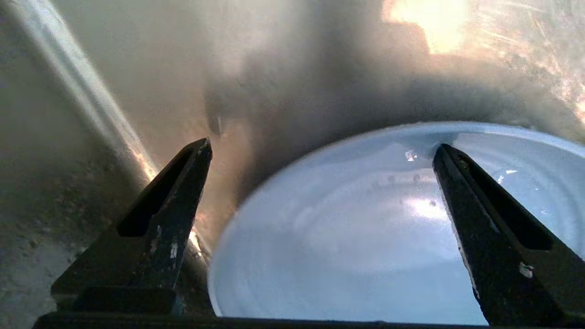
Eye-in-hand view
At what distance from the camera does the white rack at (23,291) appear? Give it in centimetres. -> No white rack in this image
Is point (293,207) more distant from the camera than 22 centimeters? -> Nope
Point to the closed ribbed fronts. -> Can't see any closed ribbed fronts
From where this photo was taken, how far away is the plate at (365,246)? Give it in centimetres. -> 15.1 centimeters
How far into the scene is point (538,282), counting from the camera? Give it in centimetres. -> 6.8 centimeters
